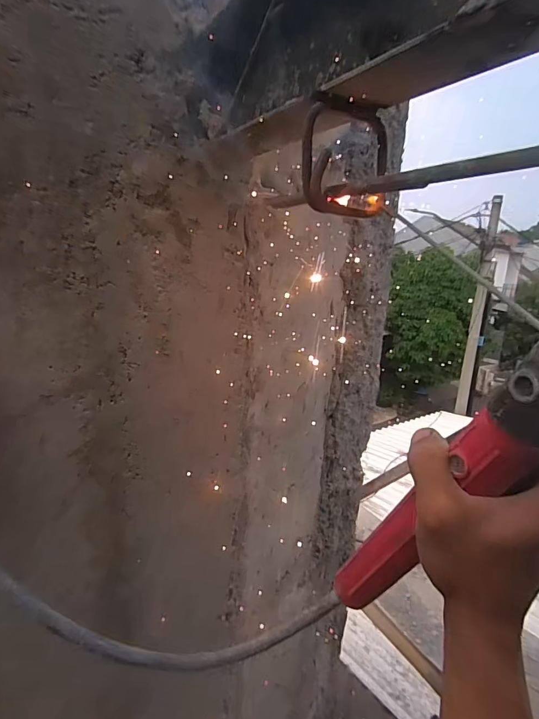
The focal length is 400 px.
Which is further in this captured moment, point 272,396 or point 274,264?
point 272,396

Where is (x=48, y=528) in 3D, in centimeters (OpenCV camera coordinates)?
(-24.4, 18.7, 44.2)

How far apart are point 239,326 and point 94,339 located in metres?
0.184

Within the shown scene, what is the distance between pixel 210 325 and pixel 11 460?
261 mm

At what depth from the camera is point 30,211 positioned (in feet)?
1.242

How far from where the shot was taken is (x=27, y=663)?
0.514m

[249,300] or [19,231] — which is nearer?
[19,231]

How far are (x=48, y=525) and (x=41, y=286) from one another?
10.30 inches

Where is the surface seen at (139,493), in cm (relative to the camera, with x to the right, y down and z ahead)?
(-16.5, 17.0, 50.5)

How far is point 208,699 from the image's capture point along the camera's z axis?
25.77 inches

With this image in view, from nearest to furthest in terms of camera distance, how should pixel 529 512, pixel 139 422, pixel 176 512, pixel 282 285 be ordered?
pixel 529 512, pixel 139 422, pixel 176 512, pixel 282 285

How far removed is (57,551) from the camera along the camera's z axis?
0.448 meters

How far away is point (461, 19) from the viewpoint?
19.2cm

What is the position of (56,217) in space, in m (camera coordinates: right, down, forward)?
(-0.211, -0.140, 0.392)

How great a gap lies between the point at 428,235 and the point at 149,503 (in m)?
0.845

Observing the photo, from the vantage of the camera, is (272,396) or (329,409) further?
(329,409)

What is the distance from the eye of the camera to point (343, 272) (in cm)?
77.6

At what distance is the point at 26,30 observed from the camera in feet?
1.157

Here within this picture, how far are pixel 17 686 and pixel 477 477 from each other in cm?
63.2

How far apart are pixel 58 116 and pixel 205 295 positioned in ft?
0.750

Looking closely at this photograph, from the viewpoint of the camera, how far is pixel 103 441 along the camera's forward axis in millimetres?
469

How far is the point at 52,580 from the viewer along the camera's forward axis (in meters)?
0.443

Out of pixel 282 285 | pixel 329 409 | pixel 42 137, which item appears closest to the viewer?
pixel 42 137
